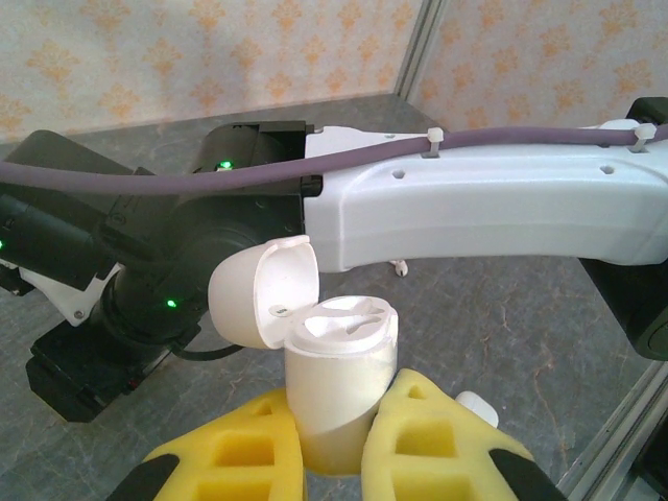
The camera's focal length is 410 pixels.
- From the camera's point of view, which is nearer: the white charging case at (342, 360) or the spot at (470, 184)?
- the white charging case at (342, 360)
- what depth is the spot at (52, 103) at
- 56.5 centimetres
- Which is nearest the camera out of the spot at (331, 241) and the spot at (477, 21)?
- the spot at (331, 241)
- What is the Euclidean distance between the white charging case at (342, 360) and the spot at (595, 152)?
- 18.2 centimetres
